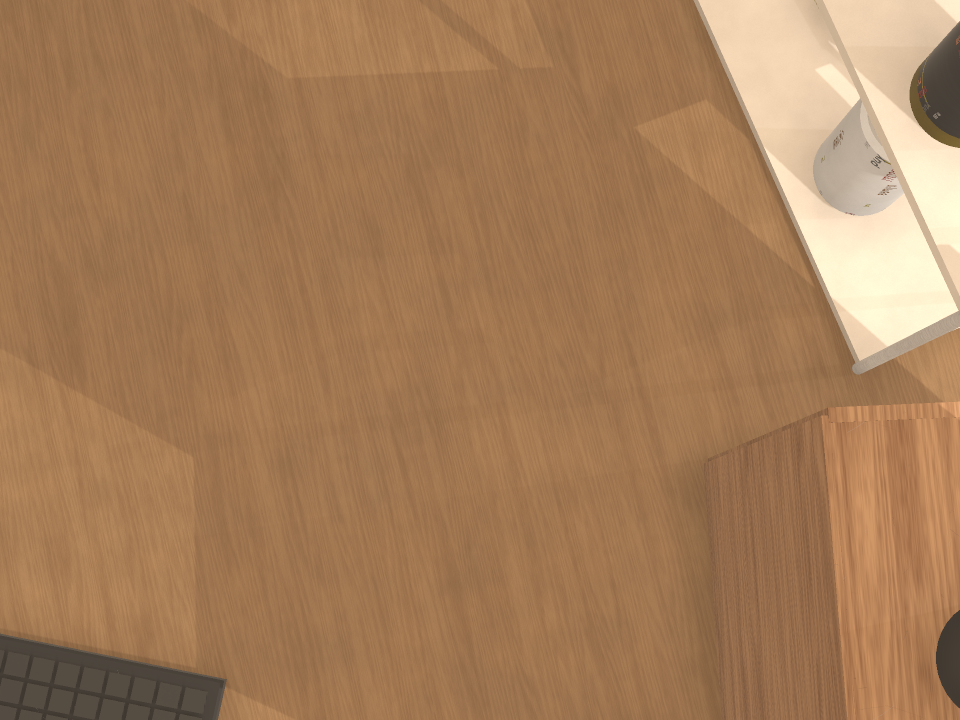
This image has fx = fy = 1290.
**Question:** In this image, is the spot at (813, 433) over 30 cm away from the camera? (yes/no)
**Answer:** Yes.

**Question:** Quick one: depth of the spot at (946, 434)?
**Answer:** 64.6 cm.

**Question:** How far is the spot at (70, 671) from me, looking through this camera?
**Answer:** 94.3 cm.

